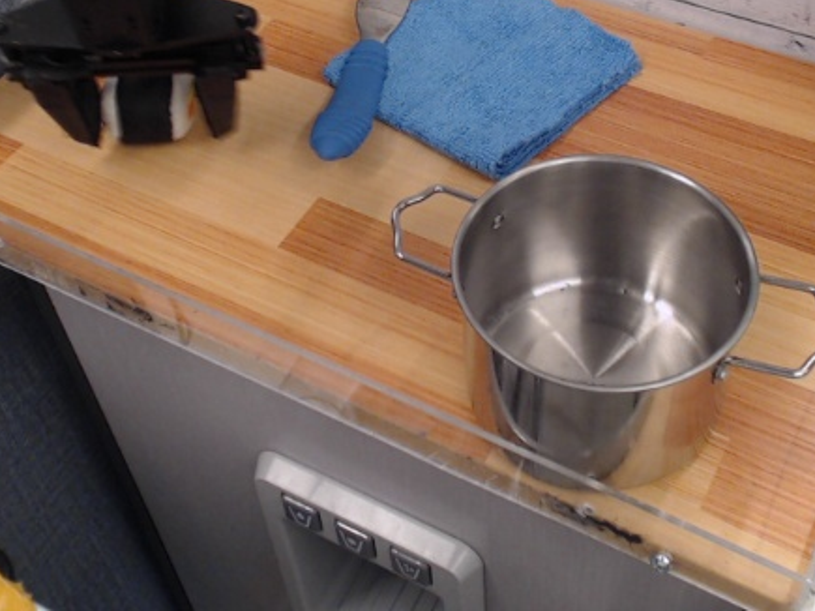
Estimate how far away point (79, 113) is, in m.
0.47
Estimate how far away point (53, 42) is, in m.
0.43
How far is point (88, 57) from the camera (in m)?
0.45
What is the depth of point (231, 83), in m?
0.45
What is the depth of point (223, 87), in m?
0.45
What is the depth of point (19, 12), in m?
0.44
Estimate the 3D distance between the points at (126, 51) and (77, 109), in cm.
5.2
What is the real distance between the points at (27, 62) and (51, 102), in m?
0.02
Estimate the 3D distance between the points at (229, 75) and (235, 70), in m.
0.003
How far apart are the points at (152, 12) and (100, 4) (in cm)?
2.3
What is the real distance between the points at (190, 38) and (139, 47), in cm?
1.9
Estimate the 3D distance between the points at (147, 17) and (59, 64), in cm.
5.3
